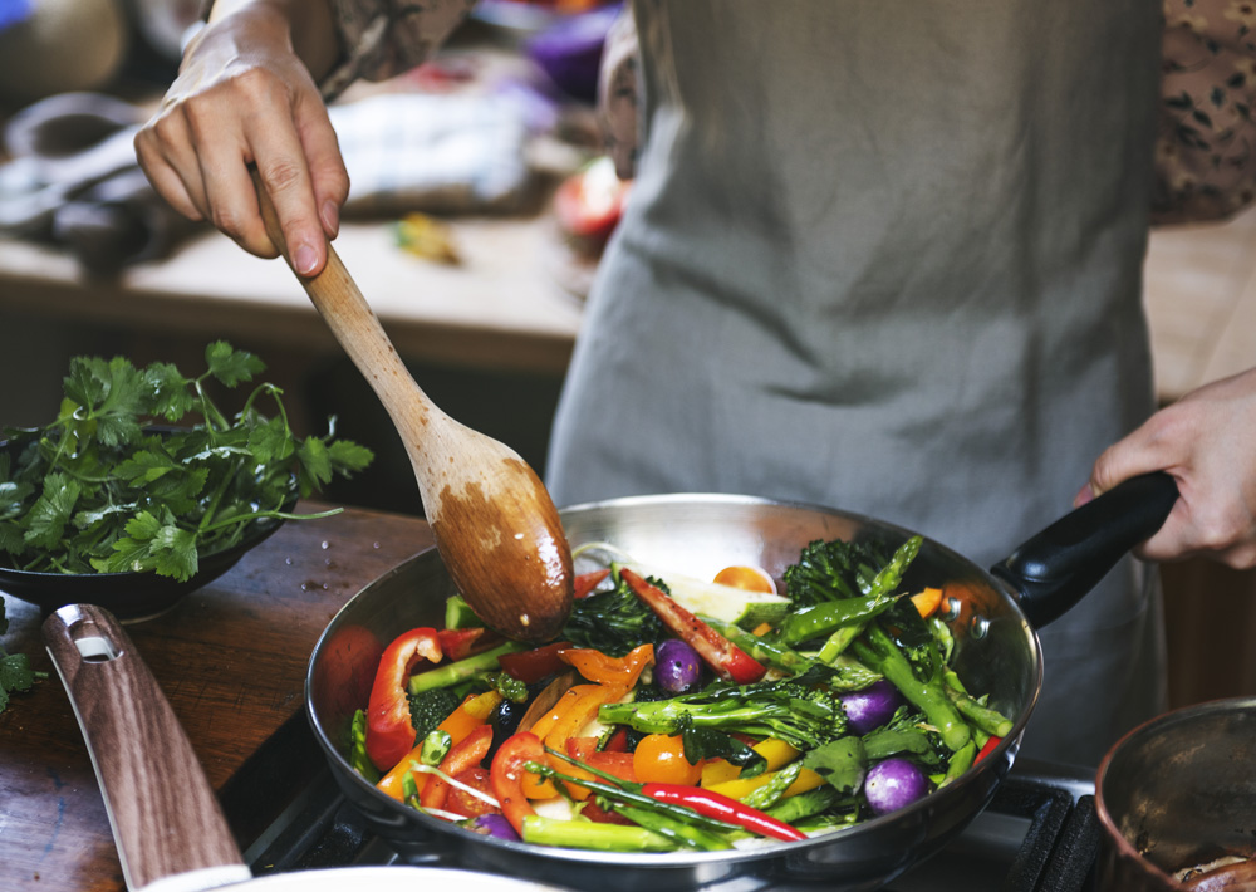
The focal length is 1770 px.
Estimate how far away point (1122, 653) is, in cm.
88.8
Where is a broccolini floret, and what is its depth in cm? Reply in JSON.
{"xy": [744, 712], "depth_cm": 62.7}
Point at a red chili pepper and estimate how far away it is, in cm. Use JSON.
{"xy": [724, 809], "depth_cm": 58.8}
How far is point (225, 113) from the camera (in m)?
0.71
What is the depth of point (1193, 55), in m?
0.87
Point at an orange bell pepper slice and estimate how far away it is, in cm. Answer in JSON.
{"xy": [450, 726], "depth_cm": 64.0}
